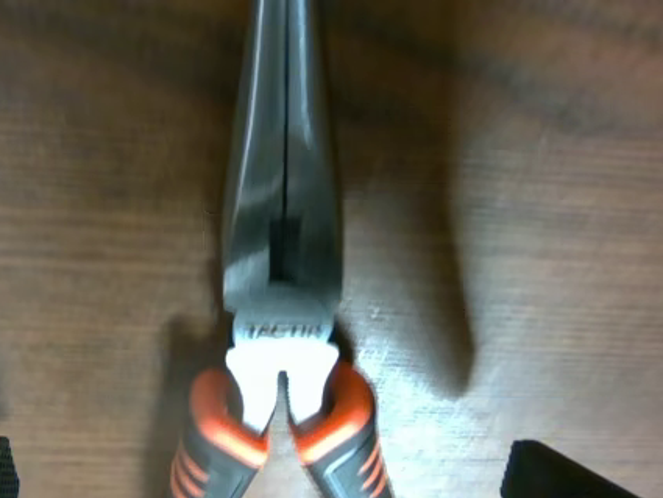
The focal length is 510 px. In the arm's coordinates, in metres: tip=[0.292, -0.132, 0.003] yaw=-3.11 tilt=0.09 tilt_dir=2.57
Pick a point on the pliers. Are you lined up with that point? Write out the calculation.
Pliers: at (283, 258)
Where the gripper would land: (258, 465)
Gap right in the image ≈ 0.004 m
Gap up in the image ≈ 0.042 m
Image right, in the arm's axes = (cos(yaw), sin(yaw)) = (cos(-3.11), sin(-3.11)) = (-1.000, -0.032)
Image up, in the arm's axes = (-sin(yaw), cos(yaw)) = (0.032, -1.000)
Move = gap right × image right + gap up × image up = 0.004 × (-1.000, -0.032) + 0.042 × (0.032, -1.000) = (-0.003, -0.042) m
Target = tip + move = (0.292, -0.132) + (-0.003, -0.042) = (0.289, -0.174) m
Distance to move = √((-0.003)² + (-0.042)²) = 0.042 m
Lined up (within 0.02 m)? 0.042 ≥ 0.02, so no
